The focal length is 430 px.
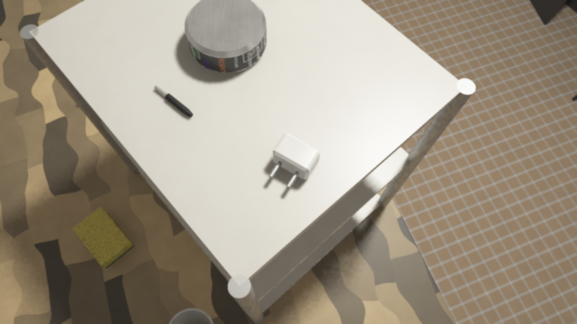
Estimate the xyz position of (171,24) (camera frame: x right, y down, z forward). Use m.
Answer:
(-0.132, -0.156, 0.488)

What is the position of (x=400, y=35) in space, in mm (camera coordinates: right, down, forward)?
(127, -144, 490)

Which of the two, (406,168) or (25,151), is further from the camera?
(25,151)

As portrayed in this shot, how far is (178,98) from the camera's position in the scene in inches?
17.70

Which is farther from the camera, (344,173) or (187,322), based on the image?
(187,322)

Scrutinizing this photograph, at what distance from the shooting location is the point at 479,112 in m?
1.862

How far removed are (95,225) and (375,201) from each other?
51.4cm

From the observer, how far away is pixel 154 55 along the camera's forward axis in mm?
470

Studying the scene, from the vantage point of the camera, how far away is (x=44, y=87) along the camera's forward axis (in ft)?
3.011

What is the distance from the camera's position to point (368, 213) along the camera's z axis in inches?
31.82

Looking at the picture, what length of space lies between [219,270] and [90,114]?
0.337 metres

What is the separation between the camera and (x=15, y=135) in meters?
0.871

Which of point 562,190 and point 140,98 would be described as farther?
point 562,190

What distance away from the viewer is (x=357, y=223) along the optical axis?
80.0 centimetres

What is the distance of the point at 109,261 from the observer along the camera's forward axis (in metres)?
0.759

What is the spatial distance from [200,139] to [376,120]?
180 millimetres

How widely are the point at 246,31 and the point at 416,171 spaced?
4.680 feet

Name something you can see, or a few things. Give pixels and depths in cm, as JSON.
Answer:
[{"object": "sponge", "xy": [103, 237], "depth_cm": 76.7}, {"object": "charger", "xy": [294, 158], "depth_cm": 39.7}, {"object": "can", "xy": [226, 34], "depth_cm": 44.0}, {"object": "plug", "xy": [175, 102], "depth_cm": 43.9}]
